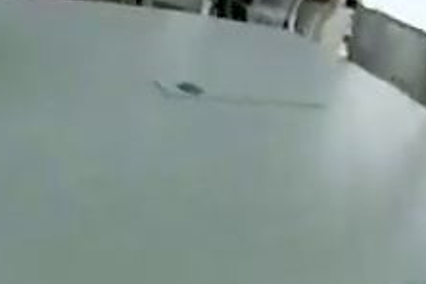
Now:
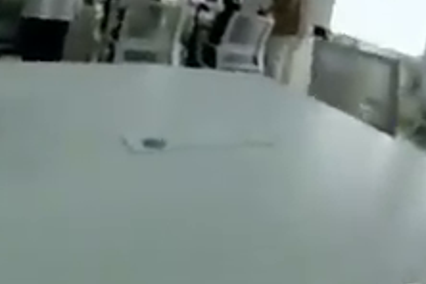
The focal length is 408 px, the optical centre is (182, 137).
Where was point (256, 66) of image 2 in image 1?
[287, 30]
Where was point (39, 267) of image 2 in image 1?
[45, 227]
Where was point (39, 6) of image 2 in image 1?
out of view
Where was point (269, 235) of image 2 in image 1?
[324, 206]
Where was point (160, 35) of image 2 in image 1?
out of view
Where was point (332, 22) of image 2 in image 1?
out of view
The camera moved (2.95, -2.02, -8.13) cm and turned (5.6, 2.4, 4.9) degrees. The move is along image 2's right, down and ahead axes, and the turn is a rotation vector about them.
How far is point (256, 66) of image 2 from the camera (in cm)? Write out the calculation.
Match in image 1: (287, 30)
Lens distortion: too large to triangulate
Depth by eye ≈ 354.8 cm
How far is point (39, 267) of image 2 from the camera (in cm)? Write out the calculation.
Match in image 1: (45, 227)
Lens distortion: too large to triangulate
Depth by eye ≈ 34.3 cm
